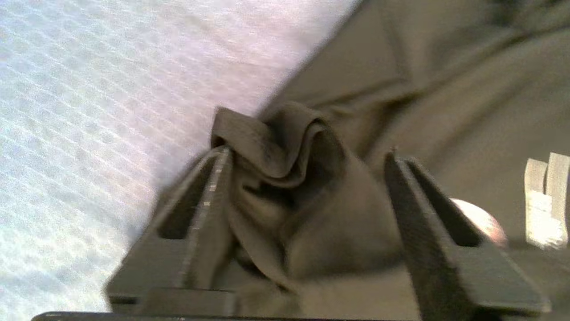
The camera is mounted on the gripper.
**Question:** Of the point at (311, 15) and the point at (46, 196), which sits deeper in the scene?
**Answer:** the point at (311, 15)

**Question:** Tell me the distance from the camera to the point at (324, 189).
**Answer:** 12.7 cm

**Question:** distance from camera to the point at (282, 27)?
**Answer:** 17.2 cm

**Question:** Say whether the point at (348, 47) sits closer to the lens than the point at (266, 215) does. (yes/no)
**Answer:** no

